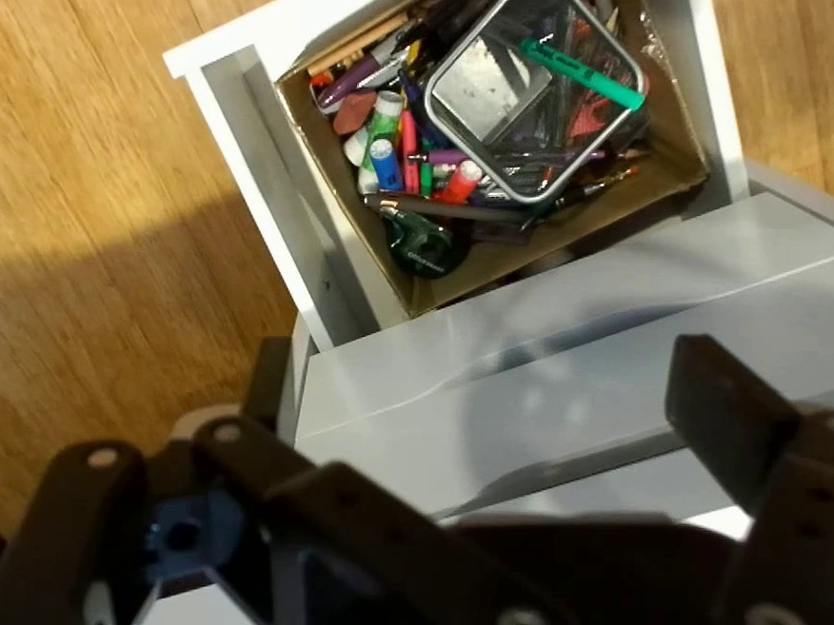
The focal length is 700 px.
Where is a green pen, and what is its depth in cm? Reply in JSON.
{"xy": [538, 50], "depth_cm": 47.7}
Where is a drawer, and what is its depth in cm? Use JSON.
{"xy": [347, 293], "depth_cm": 59.8}
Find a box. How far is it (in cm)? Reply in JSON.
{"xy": [673, 171], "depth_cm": 49.3}
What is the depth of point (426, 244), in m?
0.536
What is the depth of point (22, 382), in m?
1.089
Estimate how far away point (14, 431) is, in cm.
113.3
